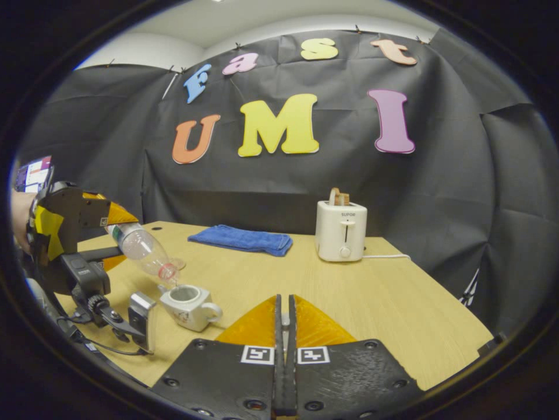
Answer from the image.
closer to viewer the folded blue cloth at (242, 239) vs the white toaster at (341, 231): The white toaster
the surface at (183, 256)-the surface at (251, 149) closer to camera: The surface at (183, 256)
the surface at (191, 234) range from camera: 71 centimeters
nearest pick (the surface at (388, 132), the surface at (308, 163)): The surface at (388, 132)
the surface at (279, 172) depth estimate: 73 centimeters
